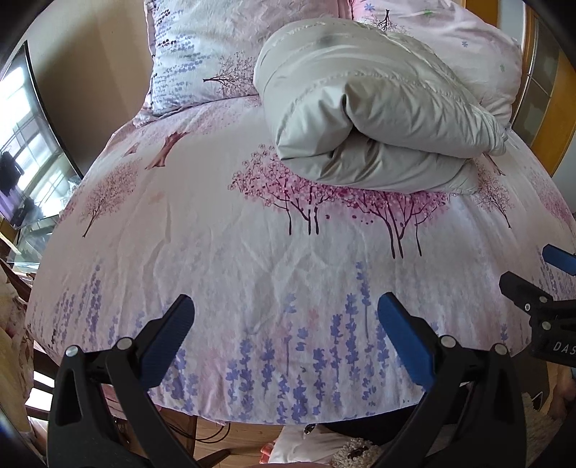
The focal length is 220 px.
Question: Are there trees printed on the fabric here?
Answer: Yes, there are.

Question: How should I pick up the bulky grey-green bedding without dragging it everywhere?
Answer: Gather its folds together from underneath and lift it slowly so no loose edge trails.

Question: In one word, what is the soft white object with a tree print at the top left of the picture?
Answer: Pillow

Question: From where this photo was taken, how far away is the bed at 223,252 (mm)?
Answer: 184

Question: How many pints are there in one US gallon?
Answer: Eight pints

Question: Checking: how far is the bed at 223,252 from point 302,154 (mm)?
Answer: 104

Question: Is point 437,307 at less than 200 mm from the camera? Answer yes or no.
Answer: Yes.

